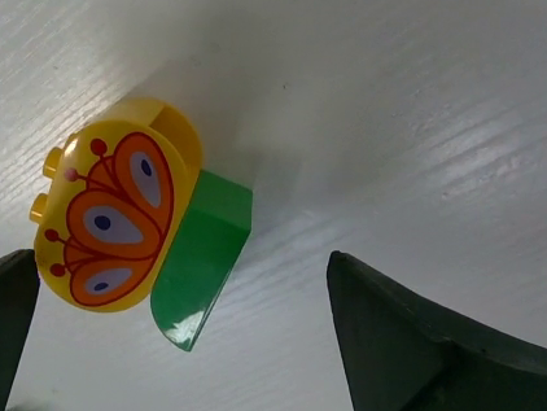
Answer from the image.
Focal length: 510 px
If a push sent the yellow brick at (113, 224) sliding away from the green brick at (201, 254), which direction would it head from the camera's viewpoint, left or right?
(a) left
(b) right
a

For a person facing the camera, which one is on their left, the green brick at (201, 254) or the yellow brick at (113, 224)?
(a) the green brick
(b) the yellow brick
a

